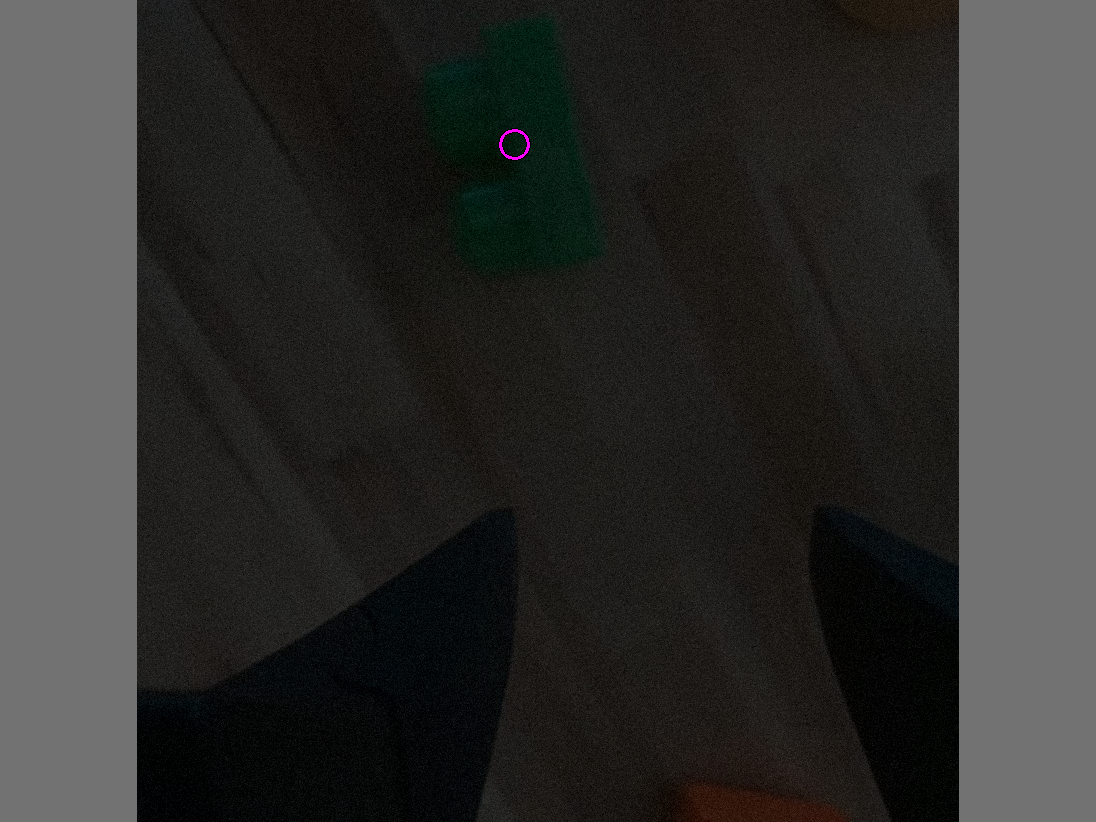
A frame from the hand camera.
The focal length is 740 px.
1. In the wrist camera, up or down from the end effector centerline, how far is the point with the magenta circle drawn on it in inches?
2.1 inches up.
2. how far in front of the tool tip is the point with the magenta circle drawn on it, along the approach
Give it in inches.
4.4 inches.
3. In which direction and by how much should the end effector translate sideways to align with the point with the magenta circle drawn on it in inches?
1.3 inches to the left.
